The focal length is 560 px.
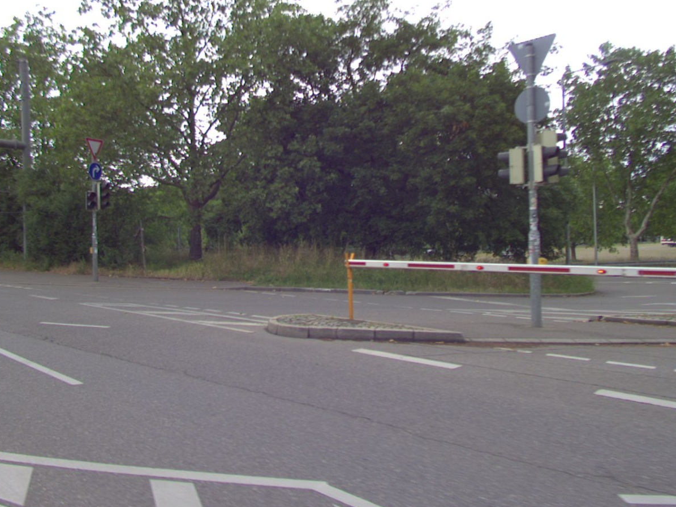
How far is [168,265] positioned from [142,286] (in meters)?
4.62

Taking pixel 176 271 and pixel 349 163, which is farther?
pixel 349 163

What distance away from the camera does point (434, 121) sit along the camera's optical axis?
17281 mm

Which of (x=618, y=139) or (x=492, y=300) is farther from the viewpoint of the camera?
(x=618, y=139)

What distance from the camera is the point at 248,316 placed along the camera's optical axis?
1125 cm

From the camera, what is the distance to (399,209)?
20105mm

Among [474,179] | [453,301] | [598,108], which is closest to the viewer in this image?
[453,301]

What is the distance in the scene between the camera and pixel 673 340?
882cm

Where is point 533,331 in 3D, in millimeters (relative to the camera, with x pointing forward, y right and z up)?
(9337, 3050, -1183)

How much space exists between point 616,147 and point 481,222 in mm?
21385

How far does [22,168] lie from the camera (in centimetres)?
2677

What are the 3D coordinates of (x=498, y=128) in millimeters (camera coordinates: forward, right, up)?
(17423, 4766, 3674)

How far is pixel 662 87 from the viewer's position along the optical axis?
38787 millimetres

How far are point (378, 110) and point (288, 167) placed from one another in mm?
3940

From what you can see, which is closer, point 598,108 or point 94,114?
point 94,114

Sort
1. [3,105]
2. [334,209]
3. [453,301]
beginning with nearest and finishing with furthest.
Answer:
[453,301] → [334,209] → [3,105]

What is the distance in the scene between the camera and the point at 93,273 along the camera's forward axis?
20.2 meters

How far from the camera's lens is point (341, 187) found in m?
21.0

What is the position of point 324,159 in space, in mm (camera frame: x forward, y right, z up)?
(22102, -570, 3611)

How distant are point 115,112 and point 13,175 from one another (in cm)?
870

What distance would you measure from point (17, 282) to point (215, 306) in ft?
34.4

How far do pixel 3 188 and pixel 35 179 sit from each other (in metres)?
2.40

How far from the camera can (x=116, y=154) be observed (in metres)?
22.3
